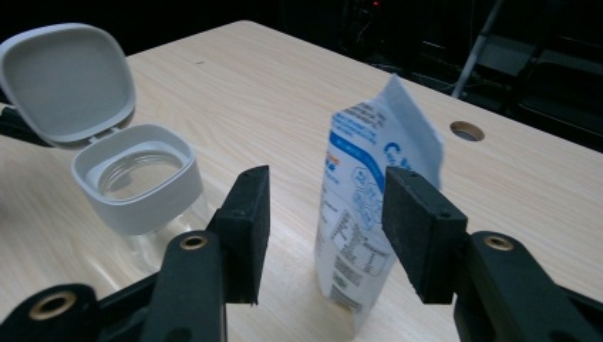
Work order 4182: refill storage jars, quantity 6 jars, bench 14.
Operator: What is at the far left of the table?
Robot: A clear container with an open grey lid
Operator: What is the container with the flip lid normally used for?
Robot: Storing food or dry goods
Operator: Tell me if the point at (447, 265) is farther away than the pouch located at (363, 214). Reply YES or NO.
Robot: NO.
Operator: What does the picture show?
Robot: A black two-fingered gripper reaches toward a white and blue packet standing on a light wooden table, with an open clear container to its left.
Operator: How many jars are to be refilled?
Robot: The work order calls for 6 jars.
